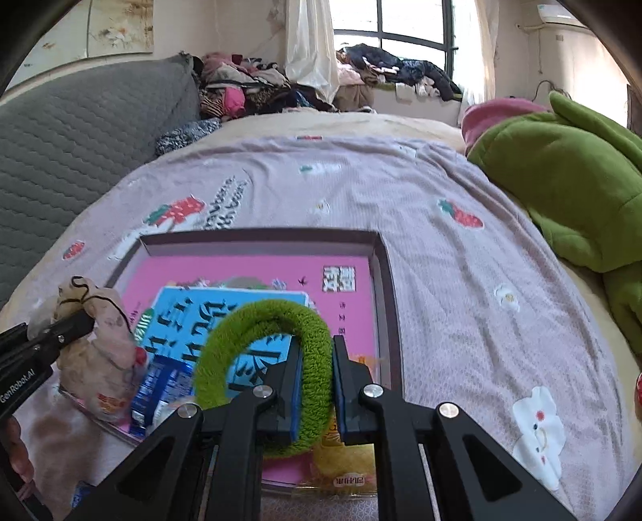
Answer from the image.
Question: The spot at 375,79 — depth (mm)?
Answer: 1740mm

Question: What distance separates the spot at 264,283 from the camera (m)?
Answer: 0.235m

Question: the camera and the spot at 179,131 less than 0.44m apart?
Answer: Nope

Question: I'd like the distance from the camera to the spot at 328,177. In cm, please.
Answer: 39.3cm

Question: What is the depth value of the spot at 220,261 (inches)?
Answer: 10.1in

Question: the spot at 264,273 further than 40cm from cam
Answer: Nope

